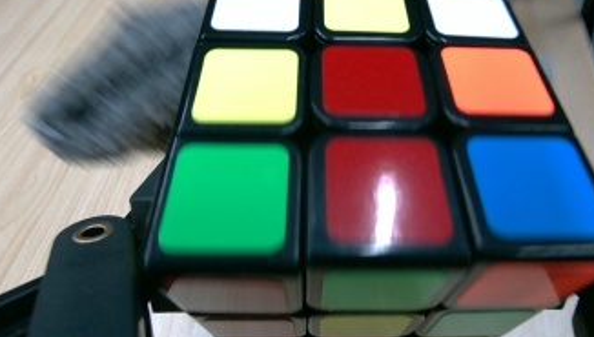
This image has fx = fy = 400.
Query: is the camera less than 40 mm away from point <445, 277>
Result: No.
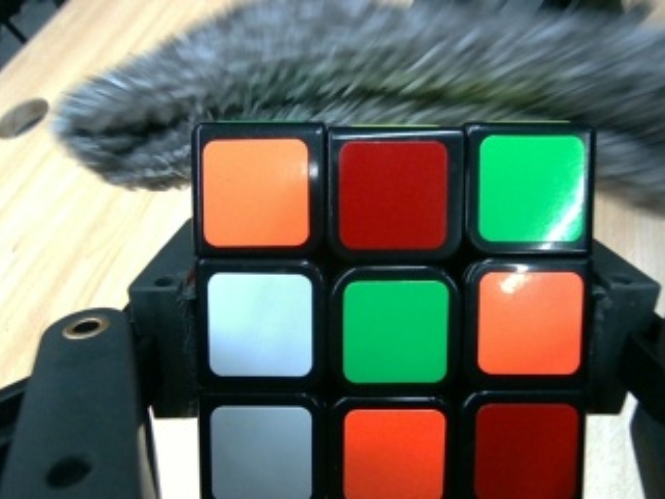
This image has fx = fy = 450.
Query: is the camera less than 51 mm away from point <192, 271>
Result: No.
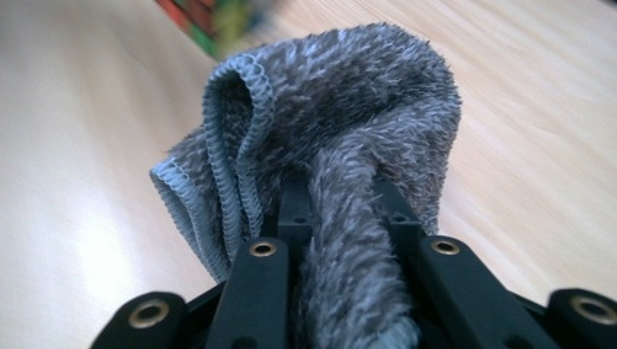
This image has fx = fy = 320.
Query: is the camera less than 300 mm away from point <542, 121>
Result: Yes.
